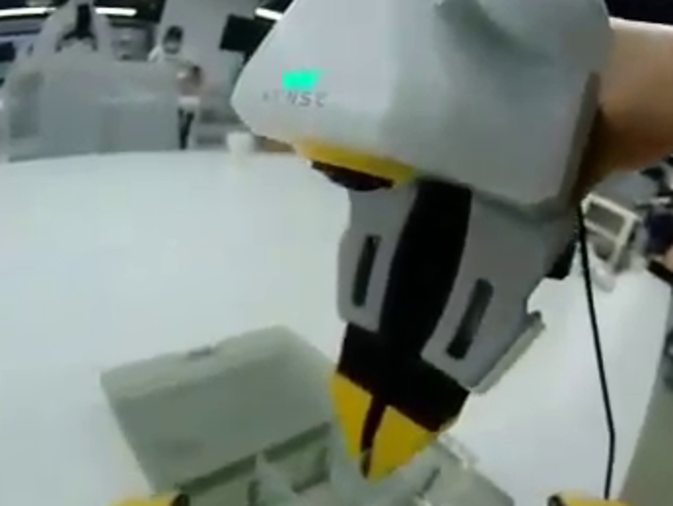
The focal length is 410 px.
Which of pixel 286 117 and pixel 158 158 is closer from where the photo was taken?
pixel 286 117

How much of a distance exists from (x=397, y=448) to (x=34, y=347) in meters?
0.324

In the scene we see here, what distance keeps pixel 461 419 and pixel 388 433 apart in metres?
0.225

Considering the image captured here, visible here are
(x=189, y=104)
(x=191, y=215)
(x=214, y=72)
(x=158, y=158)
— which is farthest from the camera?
(x=214, y=72)

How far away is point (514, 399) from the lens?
37.2 centimetres

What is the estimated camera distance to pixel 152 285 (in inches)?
16.54

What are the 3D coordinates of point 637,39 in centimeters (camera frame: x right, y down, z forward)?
(9.2, -7.4, 9.3)

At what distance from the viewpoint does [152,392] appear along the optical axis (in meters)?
0.262

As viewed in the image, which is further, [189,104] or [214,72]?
[214,72]

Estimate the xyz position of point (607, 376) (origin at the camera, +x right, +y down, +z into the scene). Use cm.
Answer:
(37.7, 15.7, 46.4)

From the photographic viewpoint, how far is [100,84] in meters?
0.991

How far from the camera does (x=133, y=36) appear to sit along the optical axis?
374.2 cm

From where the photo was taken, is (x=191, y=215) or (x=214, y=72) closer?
(x=191, y=215)

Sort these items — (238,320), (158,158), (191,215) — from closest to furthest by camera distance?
1. (238,320)
2. (191,215)
3. (158,158)

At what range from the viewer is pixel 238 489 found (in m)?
0.198

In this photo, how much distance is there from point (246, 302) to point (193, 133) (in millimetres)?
2710

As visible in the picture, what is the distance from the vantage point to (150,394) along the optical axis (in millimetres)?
259

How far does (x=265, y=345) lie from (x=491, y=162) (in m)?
0.297

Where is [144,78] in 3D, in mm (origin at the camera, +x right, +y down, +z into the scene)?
(-580, -552, 1088)

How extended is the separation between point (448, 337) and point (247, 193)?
0.732 meters

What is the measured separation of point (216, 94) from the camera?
2.798 metres

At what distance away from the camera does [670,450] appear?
4.681ft

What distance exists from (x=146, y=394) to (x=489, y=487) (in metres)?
0.238
